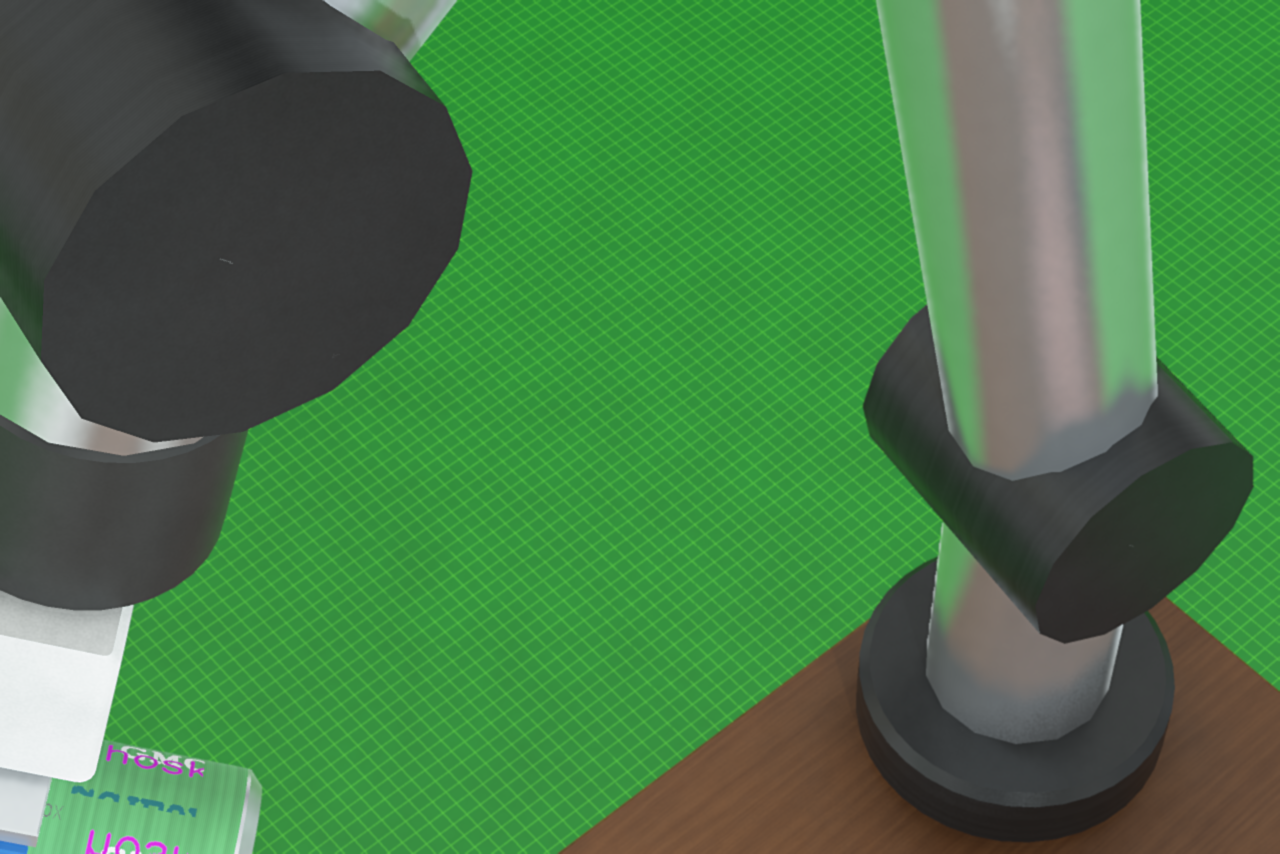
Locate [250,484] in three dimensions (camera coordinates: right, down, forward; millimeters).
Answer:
(-306, 45, 2118)

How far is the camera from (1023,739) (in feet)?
3.421

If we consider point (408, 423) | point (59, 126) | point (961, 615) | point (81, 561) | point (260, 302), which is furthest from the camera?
point (408, 423)

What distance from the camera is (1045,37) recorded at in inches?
28.19

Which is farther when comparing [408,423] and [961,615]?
[408,423]

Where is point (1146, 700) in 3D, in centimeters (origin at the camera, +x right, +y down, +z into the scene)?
(19.8, 10.7, 105.6)

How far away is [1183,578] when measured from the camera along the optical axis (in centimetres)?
96.6

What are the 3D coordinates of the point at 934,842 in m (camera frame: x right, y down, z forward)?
(0.116, 0.163, 1.058)

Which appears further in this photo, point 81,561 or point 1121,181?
point 1121,181

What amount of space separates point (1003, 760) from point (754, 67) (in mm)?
1432

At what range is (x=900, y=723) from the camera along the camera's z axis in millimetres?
1051

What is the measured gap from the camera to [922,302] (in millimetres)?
2225

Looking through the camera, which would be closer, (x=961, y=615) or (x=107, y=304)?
(x=107, y=304)

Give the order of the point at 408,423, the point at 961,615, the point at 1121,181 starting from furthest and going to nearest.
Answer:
the point at 408,423 → the point at 961,615 → the point at 1121,181

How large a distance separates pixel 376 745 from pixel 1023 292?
122.5 centimetres

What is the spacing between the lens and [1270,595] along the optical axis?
203.9 centimetres

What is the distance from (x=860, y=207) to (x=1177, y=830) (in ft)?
4.200

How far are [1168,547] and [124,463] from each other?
1.506 feet

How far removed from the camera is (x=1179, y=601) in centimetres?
203.7

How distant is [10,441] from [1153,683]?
0.588 metres

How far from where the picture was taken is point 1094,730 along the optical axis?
1.048 meters

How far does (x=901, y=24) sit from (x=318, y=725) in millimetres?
1327

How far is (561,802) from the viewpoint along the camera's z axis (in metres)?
1.936
